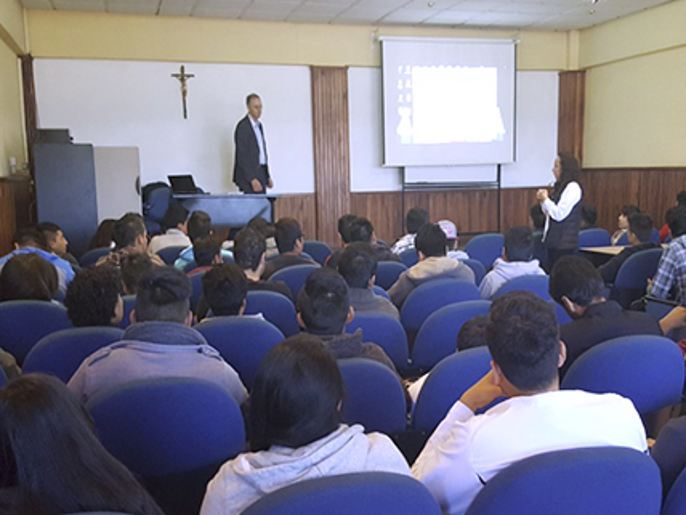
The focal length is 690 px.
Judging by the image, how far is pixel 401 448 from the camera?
7.57 ft

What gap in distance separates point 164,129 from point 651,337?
870cm

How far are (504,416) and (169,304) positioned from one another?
1477 millimetres

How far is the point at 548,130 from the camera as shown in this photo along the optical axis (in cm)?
1132

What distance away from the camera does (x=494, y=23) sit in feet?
34.2

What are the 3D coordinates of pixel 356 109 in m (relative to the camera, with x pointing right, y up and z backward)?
(0.22, 2.25, -10.57)

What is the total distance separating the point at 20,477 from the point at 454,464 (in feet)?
2.86

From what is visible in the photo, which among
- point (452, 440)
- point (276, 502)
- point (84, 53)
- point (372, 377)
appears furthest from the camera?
point (84, 53)

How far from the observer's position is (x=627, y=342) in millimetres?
2224

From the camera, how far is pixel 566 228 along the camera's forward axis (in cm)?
615

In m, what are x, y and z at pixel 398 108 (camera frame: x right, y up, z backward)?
(0.85, 2.26, -10.44)

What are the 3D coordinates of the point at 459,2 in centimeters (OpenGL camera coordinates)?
(155, 339, -909)

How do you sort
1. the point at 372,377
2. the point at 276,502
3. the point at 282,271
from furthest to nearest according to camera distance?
the point at 282,271
the point at 372,377
the point at 276,502

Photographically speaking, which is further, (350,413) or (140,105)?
(140,105)

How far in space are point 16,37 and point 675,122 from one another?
28.1 ft

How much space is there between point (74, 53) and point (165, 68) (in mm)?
1160

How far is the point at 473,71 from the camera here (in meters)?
10.5

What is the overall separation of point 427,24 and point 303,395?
10002 mm

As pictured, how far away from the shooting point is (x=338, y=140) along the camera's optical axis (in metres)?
10.5

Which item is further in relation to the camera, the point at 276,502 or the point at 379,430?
the point at 379,430

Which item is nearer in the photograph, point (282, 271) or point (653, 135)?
point (282, 271)

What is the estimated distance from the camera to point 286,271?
14.5 ft

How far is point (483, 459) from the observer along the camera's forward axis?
4.94 feet
